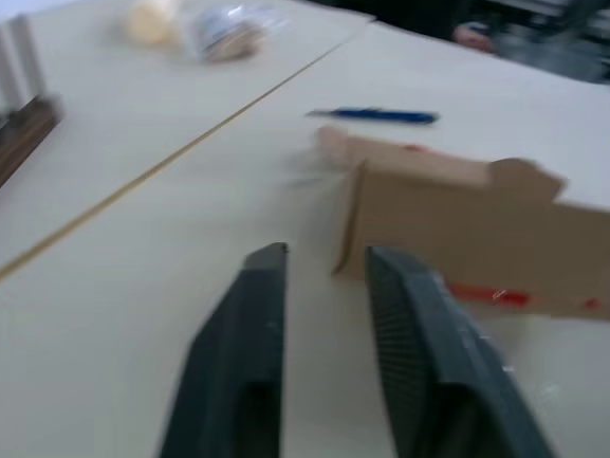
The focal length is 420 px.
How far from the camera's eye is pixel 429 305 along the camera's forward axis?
68 millimetres

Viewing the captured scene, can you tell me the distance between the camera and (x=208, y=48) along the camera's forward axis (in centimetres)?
50.4

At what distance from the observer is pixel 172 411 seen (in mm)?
56

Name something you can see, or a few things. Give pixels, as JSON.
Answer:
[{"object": "box", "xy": [476, 235]}]

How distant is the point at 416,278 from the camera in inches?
2.93

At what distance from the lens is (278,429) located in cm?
6.8
